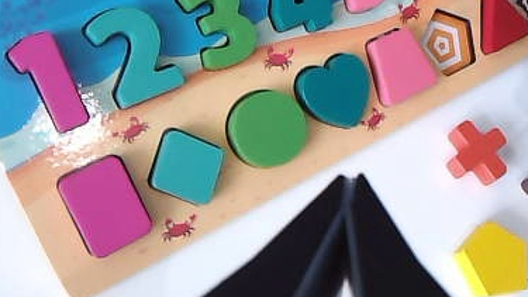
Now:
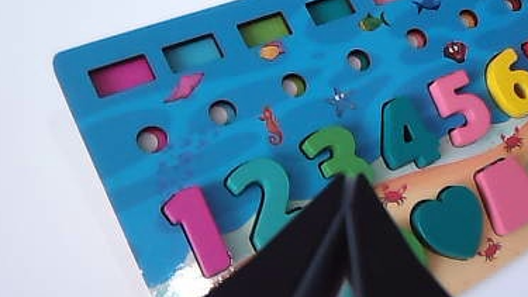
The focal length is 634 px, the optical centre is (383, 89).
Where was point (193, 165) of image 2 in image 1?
[45, 8]
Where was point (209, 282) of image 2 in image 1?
[62, 137]
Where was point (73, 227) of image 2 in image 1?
out of view
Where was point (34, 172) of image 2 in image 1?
out of view
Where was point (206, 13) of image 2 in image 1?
out of view
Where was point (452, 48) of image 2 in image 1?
out of view
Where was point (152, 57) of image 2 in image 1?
out of view
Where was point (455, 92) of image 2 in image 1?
out of view
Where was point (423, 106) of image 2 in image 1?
out of view
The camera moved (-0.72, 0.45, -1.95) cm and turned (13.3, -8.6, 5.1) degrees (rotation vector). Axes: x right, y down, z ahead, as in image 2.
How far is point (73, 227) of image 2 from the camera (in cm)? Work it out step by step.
Match in image 1: out of view, so can't triangulate
Depth by eye ~ 30.5 cm
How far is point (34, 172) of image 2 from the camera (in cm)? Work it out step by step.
Match in image 1: out of view, so can't triangulate
Depth by eye ~ 31.7 cm
